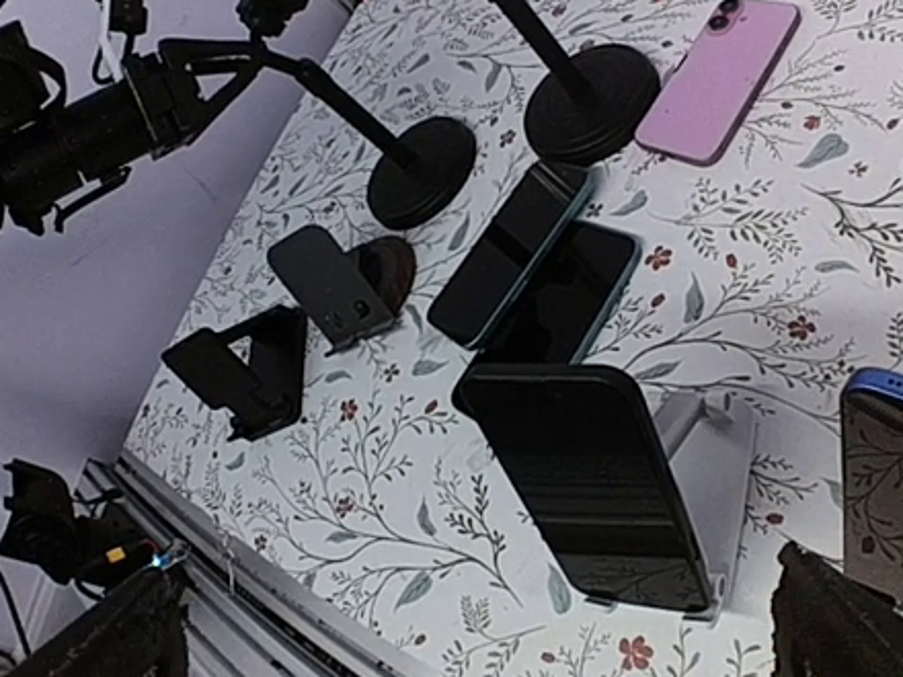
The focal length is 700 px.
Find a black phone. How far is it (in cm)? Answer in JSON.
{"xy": [540, 206], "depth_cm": 48.6}
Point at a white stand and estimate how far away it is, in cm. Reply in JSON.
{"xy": [709, 442], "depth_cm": 33.0}
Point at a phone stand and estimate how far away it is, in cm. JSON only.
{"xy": [257, 390], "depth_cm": 53.7}
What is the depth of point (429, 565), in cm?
39.7
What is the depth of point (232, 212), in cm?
89.4
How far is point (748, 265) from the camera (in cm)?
37.3
